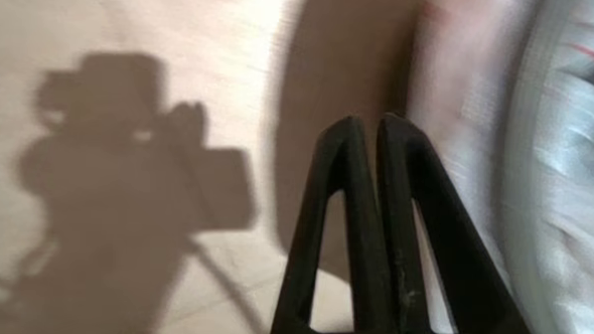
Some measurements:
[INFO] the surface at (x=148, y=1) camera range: 44 centimeters
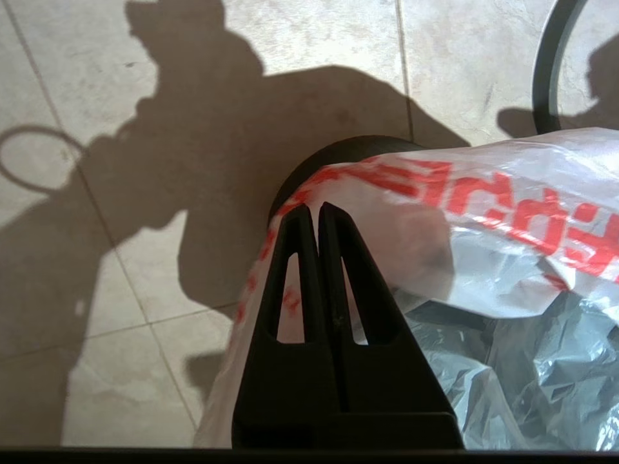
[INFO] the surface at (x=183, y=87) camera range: 36 centimeters
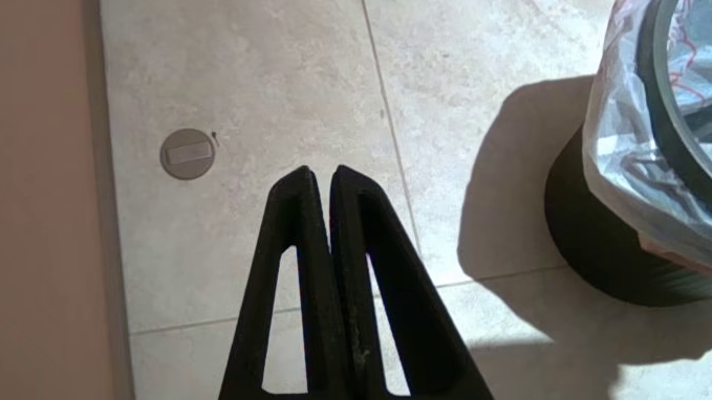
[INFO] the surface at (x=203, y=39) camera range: 77 centimeters
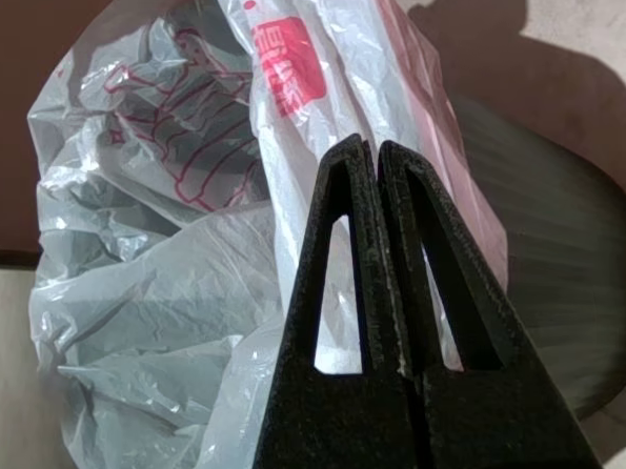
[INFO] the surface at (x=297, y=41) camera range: 22 centimeters
